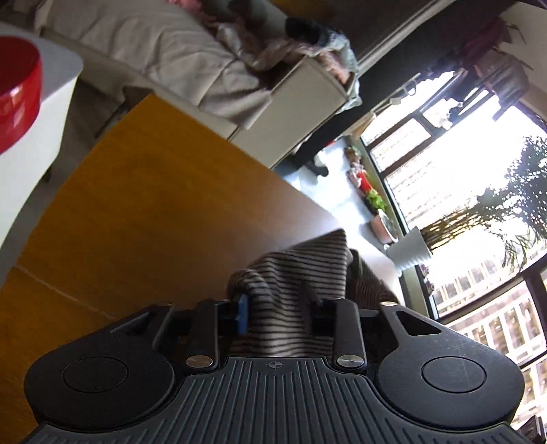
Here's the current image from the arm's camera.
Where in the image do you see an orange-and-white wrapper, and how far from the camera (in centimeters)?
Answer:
No orange-and-white wrapper in view, so I can't say.
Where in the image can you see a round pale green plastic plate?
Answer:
I don't see the round pale green plastic plate anywhere in the frame.
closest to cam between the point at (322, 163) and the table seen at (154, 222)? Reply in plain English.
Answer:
Pretty sure it's the table seen at (154, 222).
